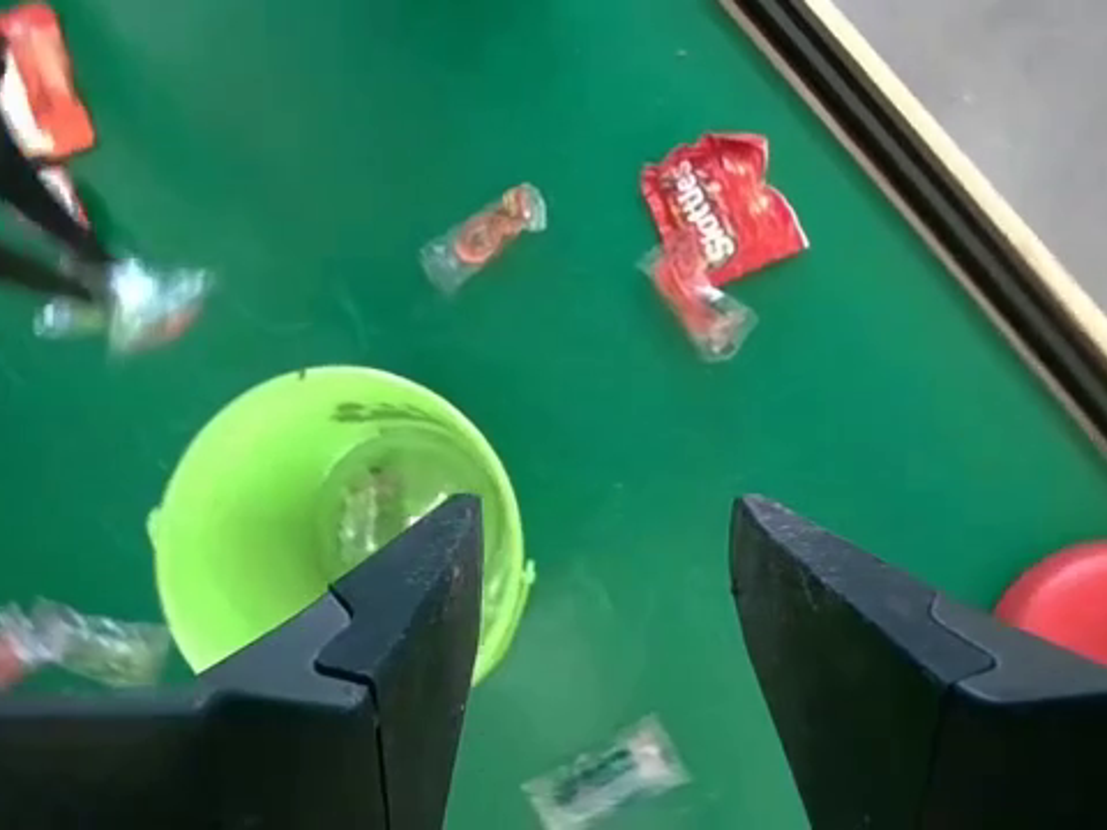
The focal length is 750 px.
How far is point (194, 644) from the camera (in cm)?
29.6
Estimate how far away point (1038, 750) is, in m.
0.049
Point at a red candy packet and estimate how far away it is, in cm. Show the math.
Position in the image: (713, 204)
Edge pixels: (695, 144), (747, 272)
Size in the image = sqrt((747 - 695)^2 + (272 - 144)^2) = 138 px
Actual size ≈ 7.5 cm
Depth = focal length * actual size / size in the image = 750 * 7.5 / 138 = 40.8 cm
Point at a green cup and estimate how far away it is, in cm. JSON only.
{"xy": [335, 429], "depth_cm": 37.6}
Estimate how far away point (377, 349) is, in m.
0.418
